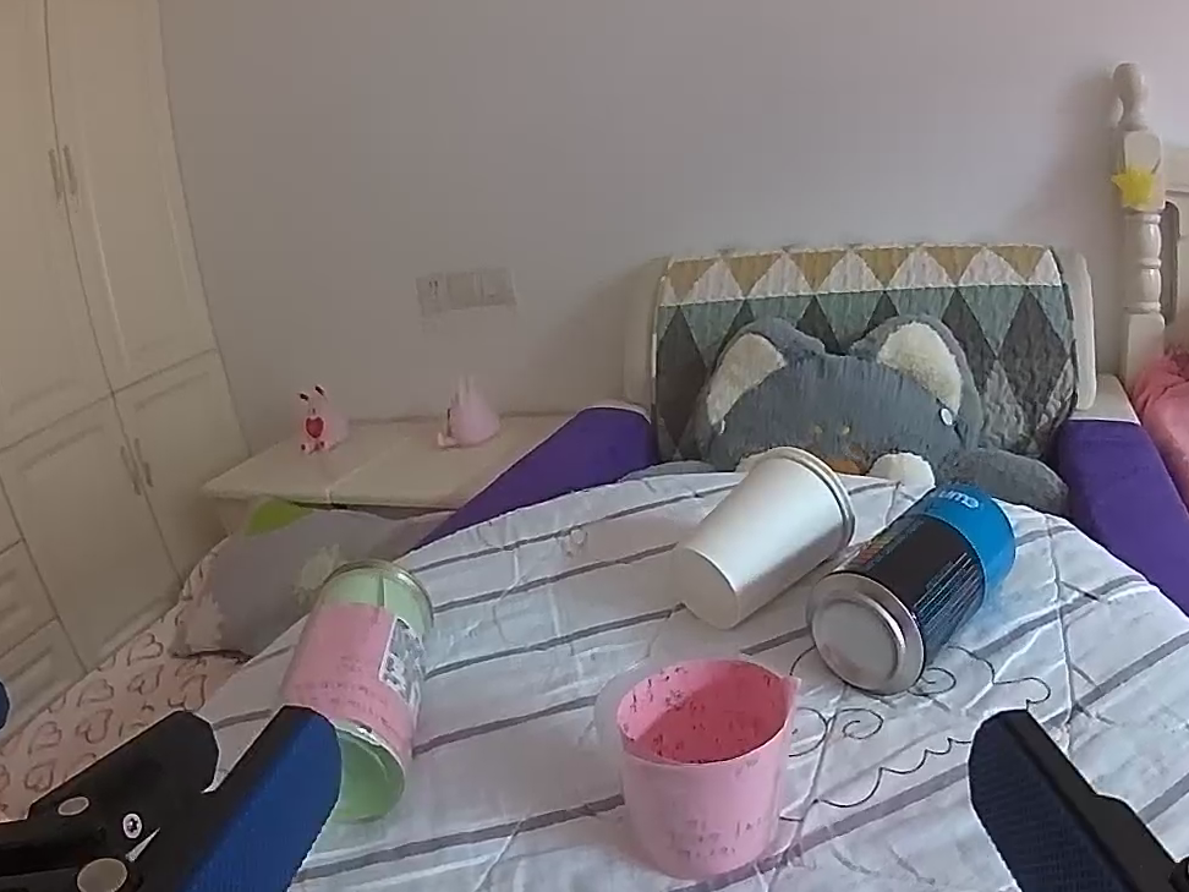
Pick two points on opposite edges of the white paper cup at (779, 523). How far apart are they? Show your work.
Physical size ~ 11.2 cm
Edges: (703, 621), (826, 465)
Apparent size = sqrt((826 - 703)**2 + (621 - 465)**2) = 199 px
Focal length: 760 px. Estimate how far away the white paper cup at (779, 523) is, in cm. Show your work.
Distance from the camera = focal length * physical size / apparent size = 760 * 11.2 / 199 = 42.8 cm
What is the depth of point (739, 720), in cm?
26.9
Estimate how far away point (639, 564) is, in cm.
48.5
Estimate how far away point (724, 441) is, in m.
1.08
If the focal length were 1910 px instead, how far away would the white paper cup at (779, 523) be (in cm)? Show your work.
Distance from the camera = focal length * physical size / apparent size = 1910 * 11.2 / 199 = 107.5 cm
